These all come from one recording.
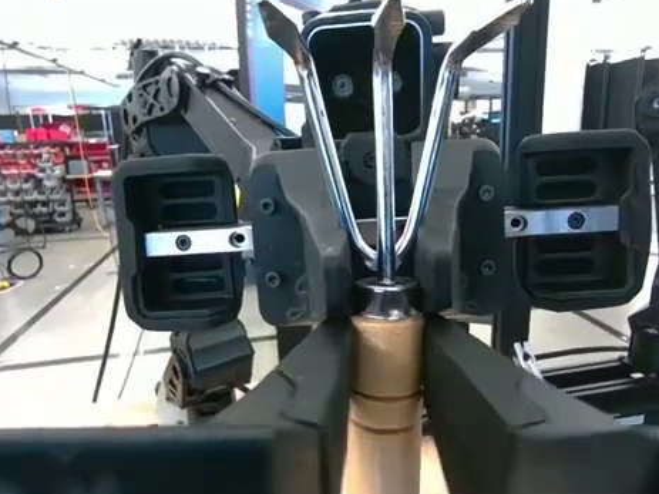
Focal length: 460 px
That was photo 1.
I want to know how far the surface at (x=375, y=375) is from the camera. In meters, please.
About 0.09m.
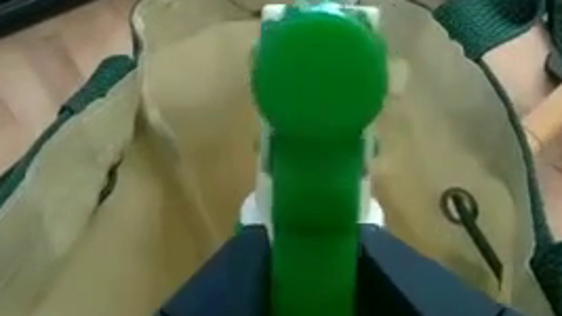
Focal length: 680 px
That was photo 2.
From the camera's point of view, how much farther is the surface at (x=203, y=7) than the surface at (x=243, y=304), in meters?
It's 0.15m deeper.
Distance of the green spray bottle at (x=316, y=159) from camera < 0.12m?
yes
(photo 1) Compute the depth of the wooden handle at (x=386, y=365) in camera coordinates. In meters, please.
I'd estimate 0.09m.
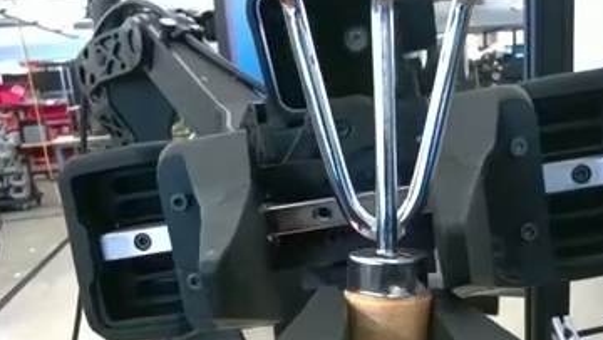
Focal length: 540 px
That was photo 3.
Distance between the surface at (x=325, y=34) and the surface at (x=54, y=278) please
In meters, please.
~4.08m
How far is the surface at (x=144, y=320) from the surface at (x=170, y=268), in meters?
About 0.02m apart.
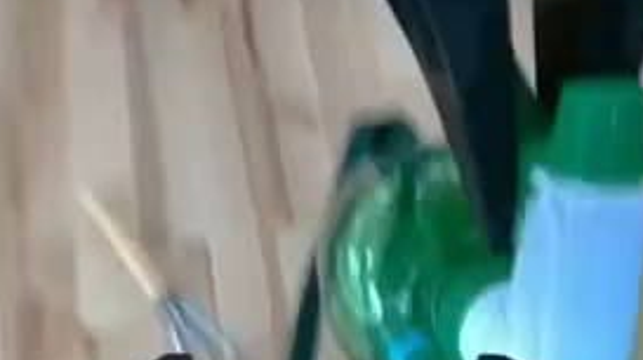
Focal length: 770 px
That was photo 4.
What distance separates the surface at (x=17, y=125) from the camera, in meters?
0.54m from the camera.
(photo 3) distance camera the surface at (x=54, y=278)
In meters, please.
The surface at (x=54, y=278) sits about 3.80m away.
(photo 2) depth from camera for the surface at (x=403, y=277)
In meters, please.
Roughly 0.08m from the viewpoint.
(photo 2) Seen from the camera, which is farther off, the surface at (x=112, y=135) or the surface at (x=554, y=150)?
It's the surface at (x=554, y=150).
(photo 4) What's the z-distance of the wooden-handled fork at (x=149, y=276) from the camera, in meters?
Its depth is about 0.47m.
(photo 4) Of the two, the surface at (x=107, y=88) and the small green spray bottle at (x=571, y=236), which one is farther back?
My answer is the surface at (x=107, y=88).
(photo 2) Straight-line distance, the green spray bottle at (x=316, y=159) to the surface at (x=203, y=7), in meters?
I'd say 0.16m.
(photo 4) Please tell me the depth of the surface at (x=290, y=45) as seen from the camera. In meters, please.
Its depth is about 0.55m.
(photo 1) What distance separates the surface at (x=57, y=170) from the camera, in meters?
5.08m from the camera.
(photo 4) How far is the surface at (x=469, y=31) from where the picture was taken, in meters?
It's roughly 0.15m from the lens.
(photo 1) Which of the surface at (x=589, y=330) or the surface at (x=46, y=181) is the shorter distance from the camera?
That would be the surface at (x=589, y=330).
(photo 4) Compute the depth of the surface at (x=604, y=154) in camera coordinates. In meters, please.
Approximately 0.15m.
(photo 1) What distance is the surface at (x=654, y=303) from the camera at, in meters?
The depth is 0.59m.
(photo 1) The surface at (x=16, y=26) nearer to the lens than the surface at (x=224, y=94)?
no
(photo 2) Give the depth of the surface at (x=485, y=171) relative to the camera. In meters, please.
0.17m or so.
